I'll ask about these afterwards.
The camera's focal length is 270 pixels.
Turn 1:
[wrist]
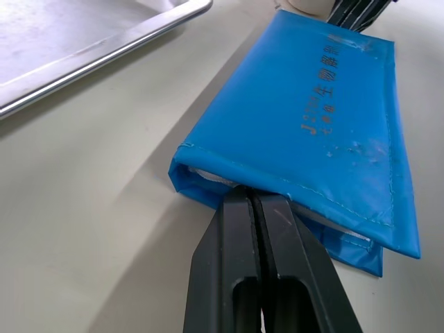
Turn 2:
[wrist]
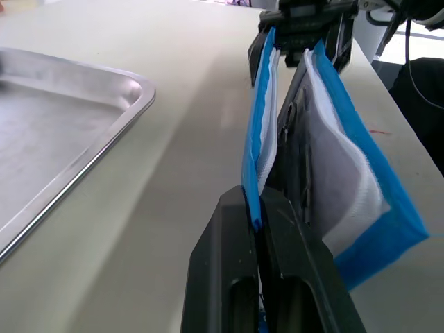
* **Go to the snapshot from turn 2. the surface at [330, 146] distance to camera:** 10.0 cm
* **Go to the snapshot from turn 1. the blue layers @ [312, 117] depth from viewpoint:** 11.2 cm
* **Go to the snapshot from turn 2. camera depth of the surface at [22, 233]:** 12.3 cm
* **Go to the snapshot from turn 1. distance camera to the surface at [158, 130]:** 13.0 cm
